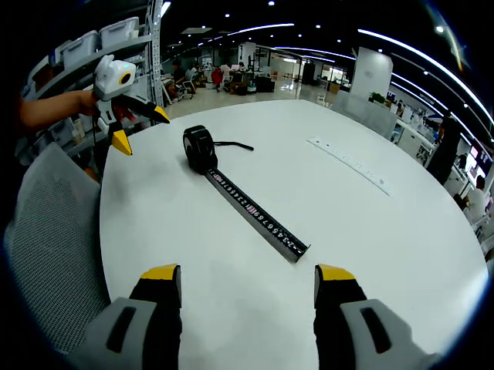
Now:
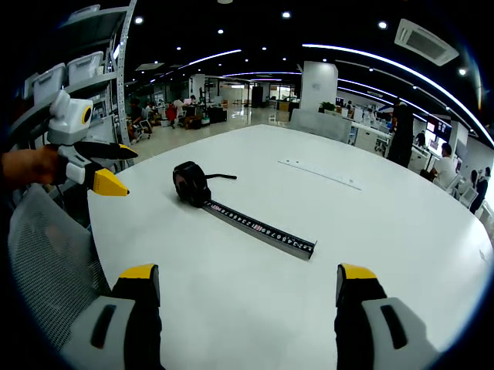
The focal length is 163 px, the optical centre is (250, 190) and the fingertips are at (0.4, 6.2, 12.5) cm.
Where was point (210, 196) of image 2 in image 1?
[216, 164]
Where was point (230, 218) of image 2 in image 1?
[227, 192]
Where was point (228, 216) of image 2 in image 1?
[226, 189]
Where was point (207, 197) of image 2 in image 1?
[213, 165]
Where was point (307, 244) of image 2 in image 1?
[298, 244]
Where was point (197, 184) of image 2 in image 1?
[201, 150]
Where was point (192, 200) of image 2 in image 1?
[194, 165]
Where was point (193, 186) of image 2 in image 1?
[197, 152]
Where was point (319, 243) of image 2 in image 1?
[313, 247]
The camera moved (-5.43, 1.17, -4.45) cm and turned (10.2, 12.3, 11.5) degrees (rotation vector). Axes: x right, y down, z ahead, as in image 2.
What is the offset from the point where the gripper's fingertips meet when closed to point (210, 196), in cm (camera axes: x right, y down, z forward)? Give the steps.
In image 1: (216, 164)
Lens distortion: small
Corrected for the turn = (216, 164) rotated by (-10.2, -12.3, -11.5) degrees = (176, 204)
Parallax in x = 176 − 210 = -34 px
Pixels from centre = 176 − 250 = -74 px
Depth = (focal length × move right − pixels from centre × move ahead) / parallax = (163 × (-5.43) − (-74) × (-4.45)) / (-34) = (-885.09 − 329.3) / (-34) = -1214.39 / (-34) = 35.7 cm
Right of the camera ≈ -9.0 cm
Down from the camera ≈ 1.2 cm
From the fingertips = (right, down, depth) − fingertips = (-9.0, 1.2, 35.7) − (0.4, 6.2, 12.5) = (-9.4, -5.0, 23.2) cm
If I closed now, would that point be between the fingertips? no
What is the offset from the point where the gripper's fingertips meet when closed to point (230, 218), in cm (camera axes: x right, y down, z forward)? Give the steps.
In image 1: (227, 192)
Lens distortion: small
Corrected for the turn = (227, 192) rotated by (-10.2, -12.3, -11.5) degrees = (193, 231)
Parallax in x = 193 − 230 = -37 px
Pixels from centre = 193 − 250 = -57 px
Depth = (focal length × move right − pixels from centre × move ahead) / parallax = (163 × (-5.43) − (-57) × (-4.45)) / (-37) = (-885.09 − 253.65) / (-37) = -1138.74 / (-37) = 30.8 cm
Right of the camera = (x − centre x) × depth / focal length = (230 − 250) × 30.8 / 163 = -3.8 cm
Down from the camera = (y − centre y) × depth / focal length = (218 − 190) × 30.8 / 163 = 5.3 cm
From the fingertips = (right, down, depth) − fingertips = (-3.8, 5.3, 30.8) − (0.4, 6.2, 12.5) = (-4.2, -0.9, 18.3) cm
If I closed now, would that point be between the fingertips? no
